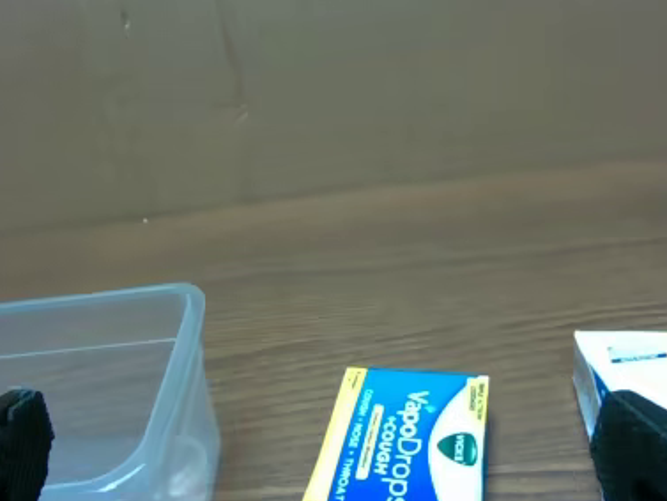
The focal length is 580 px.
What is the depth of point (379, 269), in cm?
48.3
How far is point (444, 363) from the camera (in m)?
0.37
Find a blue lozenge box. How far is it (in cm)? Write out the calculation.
Pixel: (395, 484)
Endpoints: (320, 450), (483, 457)
Span in pixels = sqrt((483 - 320)^2 + (457 - 450)^2) = 163 px
Actual span: about 7.7 cm
Depth = focal length * actual span / span in pixels = 580 * 7.7 / 163 = 27.4 cm
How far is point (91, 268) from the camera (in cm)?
56.2
